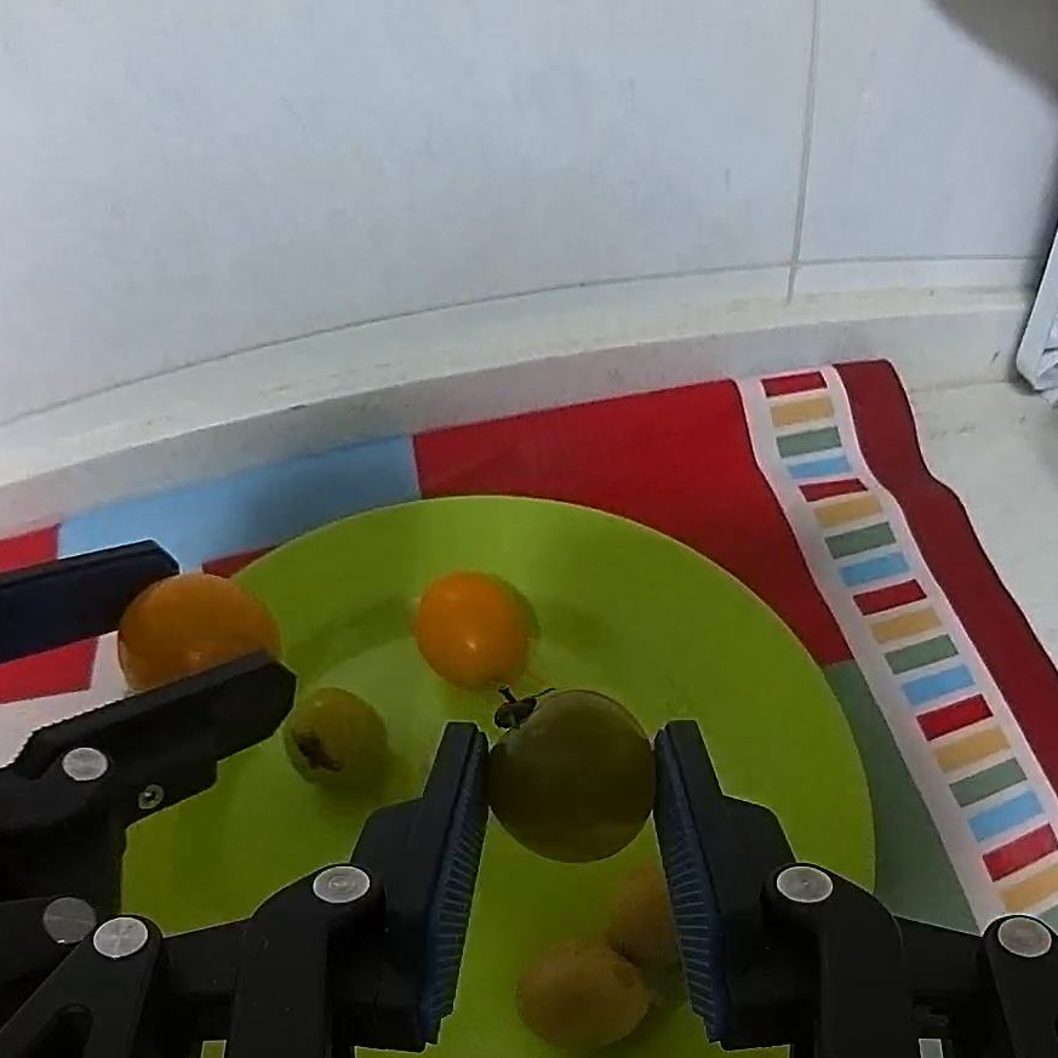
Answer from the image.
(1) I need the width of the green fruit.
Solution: around 1.0in
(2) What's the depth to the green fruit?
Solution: around 4.3in
